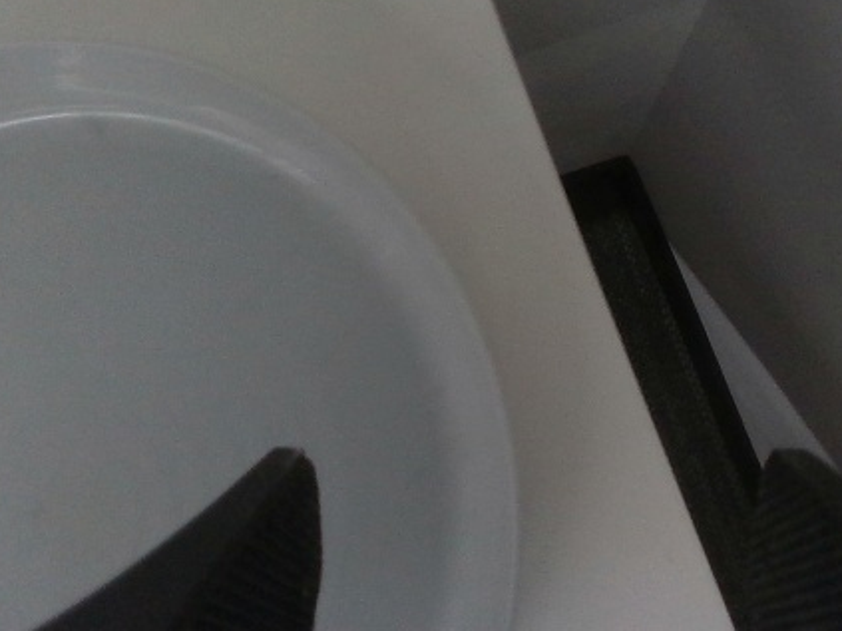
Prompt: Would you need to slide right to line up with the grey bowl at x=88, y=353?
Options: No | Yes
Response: No

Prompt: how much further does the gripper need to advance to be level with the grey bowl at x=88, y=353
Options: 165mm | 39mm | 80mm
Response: 80mm

